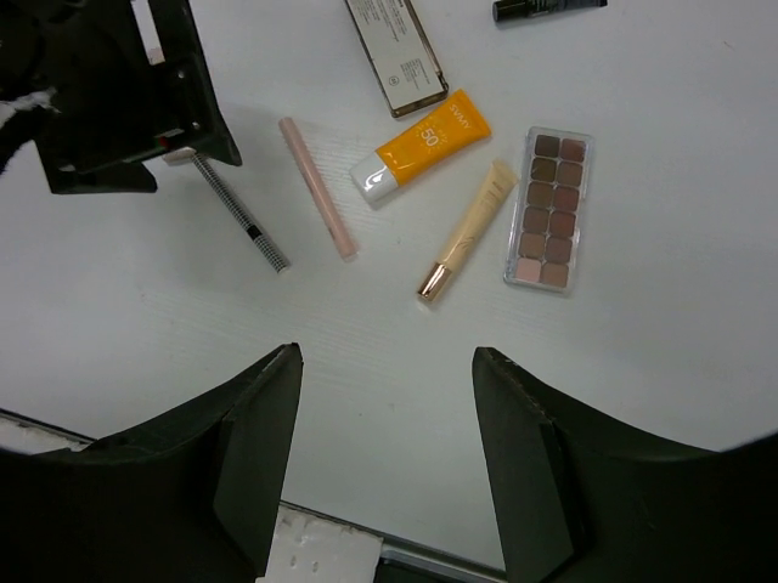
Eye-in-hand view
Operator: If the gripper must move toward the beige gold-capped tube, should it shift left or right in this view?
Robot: Right.
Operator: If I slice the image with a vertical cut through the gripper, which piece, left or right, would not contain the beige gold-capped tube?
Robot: Left.
